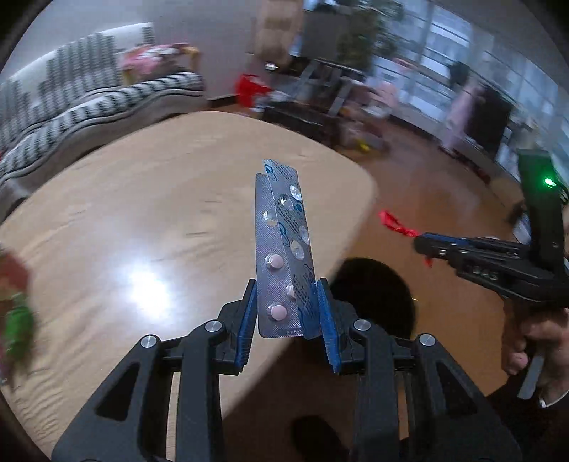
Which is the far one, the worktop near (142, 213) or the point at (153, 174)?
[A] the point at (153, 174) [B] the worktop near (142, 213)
[A]

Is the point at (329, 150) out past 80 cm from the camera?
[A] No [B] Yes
[A]

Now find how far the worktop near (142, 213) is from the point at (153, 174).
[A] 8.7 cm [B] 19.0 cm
[A]

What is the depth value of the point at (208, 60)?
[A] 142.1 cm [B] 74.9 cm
[A]

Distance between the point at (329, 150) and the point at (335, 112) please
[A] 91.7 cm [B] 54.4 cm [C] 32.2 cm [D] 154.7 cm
[A]

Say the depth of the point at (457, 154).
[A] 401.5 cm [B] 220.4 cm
[B]

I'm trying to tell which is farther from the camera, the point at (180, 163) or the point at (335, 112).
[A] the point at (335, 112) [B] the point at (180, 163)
[A]

